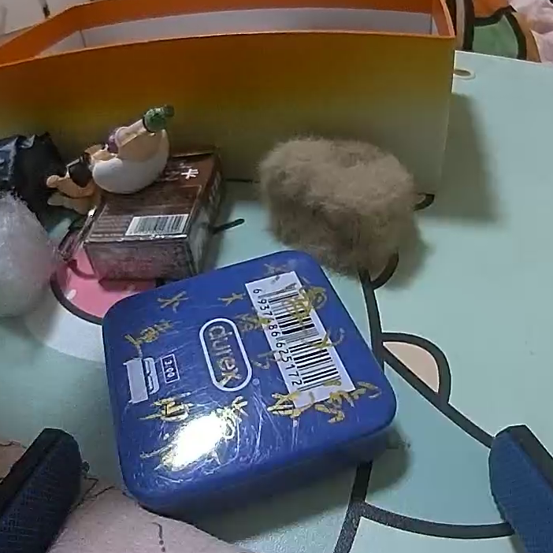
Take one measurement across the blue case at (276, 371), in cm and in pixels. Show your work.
Physical span ≈ 6.0 cm
Edge pixels: (115, 421), (366, 344)
Apparent span = √((366 - 115)² + (421 - 344)²) = 263 px
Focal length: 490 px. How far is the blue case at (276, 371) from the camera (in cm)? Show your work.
Distance from the camera = focal length · physical span / apparent span = 490 · 6.0 / 263 = 11.2 cm
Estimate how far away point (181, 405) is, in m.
0.104
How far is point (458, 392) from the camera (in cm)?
12.8
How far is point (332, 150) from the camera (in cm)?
16.5
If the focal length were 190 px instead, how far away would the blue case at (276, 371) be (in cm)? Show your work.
Distance from the camera = focal length · physical span / apparent span = 190 · 6.0 / 263 = 4.3 cm
